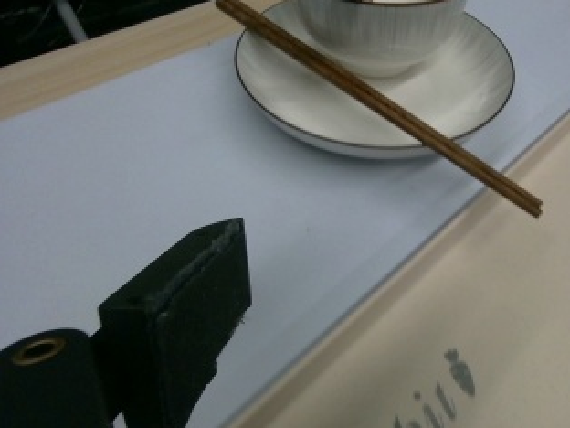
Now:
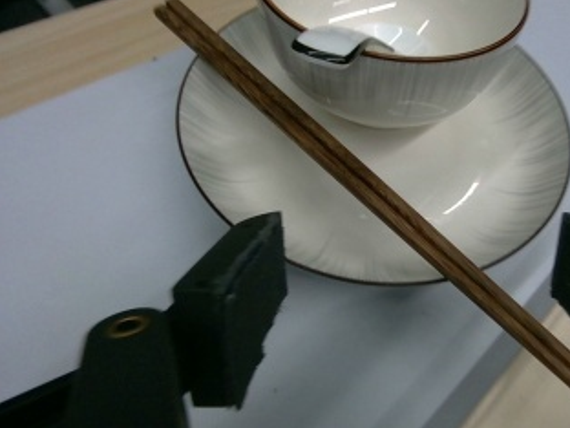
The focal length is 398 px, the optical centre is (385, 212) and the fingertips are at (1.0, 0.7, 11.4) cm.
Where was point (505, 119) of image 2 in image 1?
[469, 71]
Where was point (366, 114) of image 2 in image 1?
[365, 56]
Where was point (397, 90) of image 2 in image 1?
[384, 33]
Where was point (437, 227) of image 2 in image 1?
[416, 115]
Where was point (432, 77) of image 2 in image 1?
[406, 21]
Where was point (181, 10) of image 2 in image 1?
[233, 0]
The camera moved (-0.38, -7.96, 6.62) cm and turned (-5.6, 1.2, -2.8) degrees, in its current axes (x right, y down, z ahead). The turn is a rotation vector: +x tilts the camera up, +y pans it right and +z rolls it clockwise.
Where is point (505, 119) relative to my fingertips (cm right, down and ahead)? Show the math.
In image 1: (469, 71)
Lens distortion: small
Corrected for the turn = (469, 71) rotated by (5.6, -1.2, 2.8) degrees = (472, 31)
Disparity in y = 31 - 119 = -88 px
Pixels from centre = 31 - 212 = -181 px
Depth = (focal length · move down - pixels from centre · move ahead) / disparity = (398 · (-7.96) - (-181) · 6.62) / (-88) = (-3168.08 - (-1198.22)) / (-88) = -1969.86 / (-88) = 22.4 cm
Right of the camera = (x - centre x) · depth / focal length = (505 - 385) · 22.4 / 398 = 6.8 cm
Down from the camera = (y - centre y) · depth / focal length = (119 - 212) · 22.4 / 398 = -5.2 cm
Offset = (right, down, depth) - fingertips = (6.8, -5.2, 22.4) - (1.0, 0.7, 11.4) = (5.8, -5.9, 11.0) cm
Between the fingers? no
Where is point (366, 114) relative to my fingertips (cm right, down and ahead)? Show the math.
In image 1: (365, 56)
Lens distortion: small
Corrected for the turn = (365, 56) rotated by (5.6, -1.2, 2.8) degrees = (365, 8)
Disparity in y = 8 - 114 = -106 px
Pixels from centre = 8 - 212 = -204 px
Depth = (focal length · move down - pixels from centre · move ahead) / disparity = (398 · (-7.96) - (-204) · 6.62) / (-106) = (-3168.08 - (-1350.48)) / (-106) = -1817.6 / (-106) = 17.1 cm
Right of the camera = (x - centre x) · depth / focal length = (366 - 385) · 17.1 / 398 = -0.8 cm
Down from the camera = (y - centre y) · depth / focal length = (114 - 212) · 17.1 / 398 = -4.2 cm
Offset = (right, down, depth) - fingertips = (-0.8, -4.2, 17.1) - (1.0, 0.7, 11.4) = (-1.8, -4.9, 5.7) cm
Between the fingers? no
